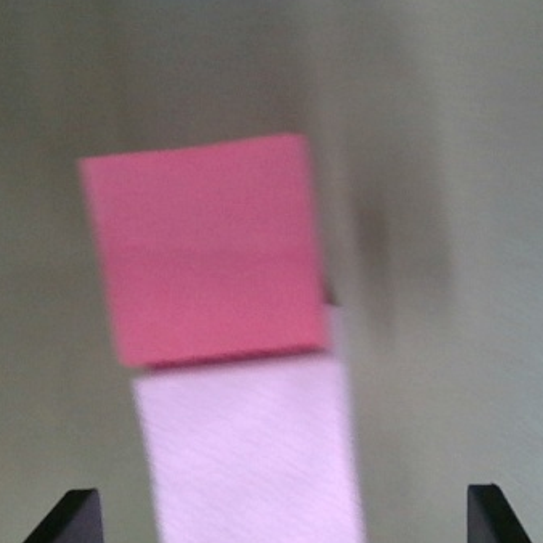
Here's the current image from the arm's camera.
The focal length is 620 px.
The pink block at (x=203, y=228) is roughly 60 mm across.
